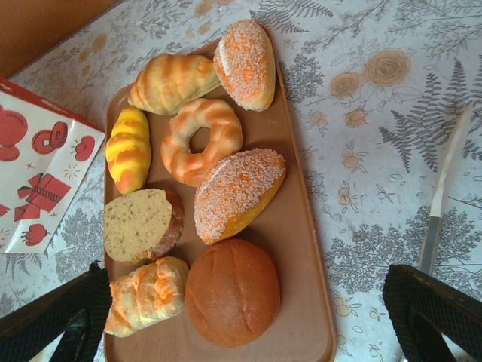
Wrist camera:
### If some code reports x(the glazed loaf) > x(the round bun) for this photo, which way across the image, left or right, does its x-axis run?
left

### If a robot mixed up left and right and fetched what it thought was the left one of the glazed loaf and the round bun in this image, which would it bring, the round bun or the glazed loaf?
the round bun

